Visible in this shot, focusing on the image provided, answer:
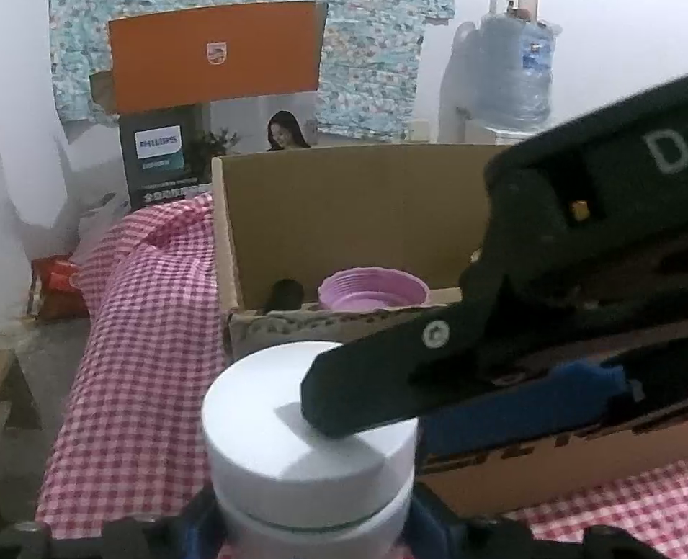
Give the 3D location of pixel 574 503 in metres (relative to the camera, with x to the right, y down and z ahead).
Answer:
(0.112, 0.102, 0.223)

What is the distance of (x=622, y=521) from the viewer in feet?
0.692

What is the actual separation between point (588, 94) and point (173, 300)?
6.684 feet

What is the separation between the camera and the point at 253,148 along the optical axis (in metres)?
1.192

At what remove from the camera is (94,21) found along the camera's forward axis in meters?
1.515

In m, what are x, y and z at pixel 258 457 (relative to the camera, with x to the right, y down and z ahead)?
(-0.017, 0.034, 0.100)

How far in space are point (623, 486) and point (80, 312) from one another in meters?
1.312

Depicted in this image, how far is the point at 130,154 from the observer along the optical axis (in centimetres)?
109.0

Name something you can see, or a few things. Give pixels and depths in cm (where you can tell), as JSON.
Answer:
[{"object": "white pill bottle", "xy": [312, 495], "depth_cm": 9.6}, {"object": "red-and-white checked cloth", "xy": [138, 337], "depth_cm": 34.7}, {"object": "cardboard box", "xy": [634, 452], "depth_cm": 22.2}, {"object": "water jug", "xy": [516, 65]}]

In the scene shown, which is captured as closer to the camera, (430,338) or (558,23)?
(430,338)

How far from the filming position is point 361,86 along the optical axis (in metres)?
1.803

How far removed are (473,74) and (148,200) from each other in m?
1.263

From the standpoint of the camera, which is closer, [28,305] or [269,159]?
[269,159]

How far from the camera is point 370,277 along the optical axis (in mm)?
385

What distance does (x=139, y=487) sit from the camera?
23.0 cm

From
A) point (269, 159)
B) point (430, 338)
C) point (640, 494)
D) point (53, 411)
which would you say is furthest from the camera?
point (53, 411)

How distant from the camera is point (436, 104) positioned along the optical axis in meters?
1.882

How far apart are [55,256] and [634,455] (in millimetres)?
1493
